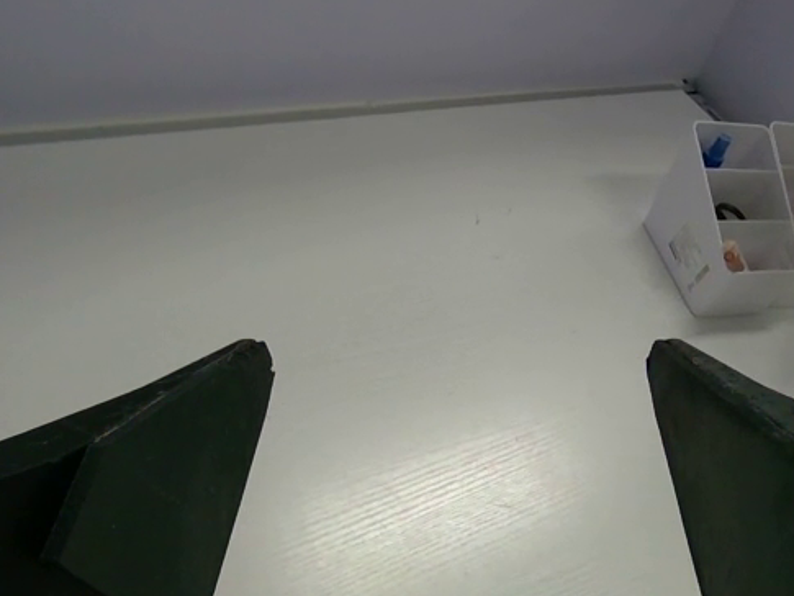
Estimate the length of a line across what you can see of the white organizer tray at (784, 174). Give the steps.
Real size ≈ 18.8 cm
Edge pixels: (743, 125), (762, 308)
Size in pixels = √((762 − 743)² + (308 − 125)²) = 184 px
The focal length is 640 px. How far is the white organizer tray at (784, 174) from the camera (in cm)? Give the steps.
Depth = focal length × real size / size in pixels = 640 × 18.8 / 184 = 65.4 cm
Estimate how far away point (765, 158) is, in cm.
66.8
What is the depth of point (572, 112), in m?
0.85
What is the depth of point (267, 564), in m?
0.40
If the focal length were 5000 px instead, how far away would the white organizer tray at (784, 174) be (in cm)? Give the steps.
Depth = focal length × real size / size in pixels = 5000 × 18.8 / 184 = 510.9 cm
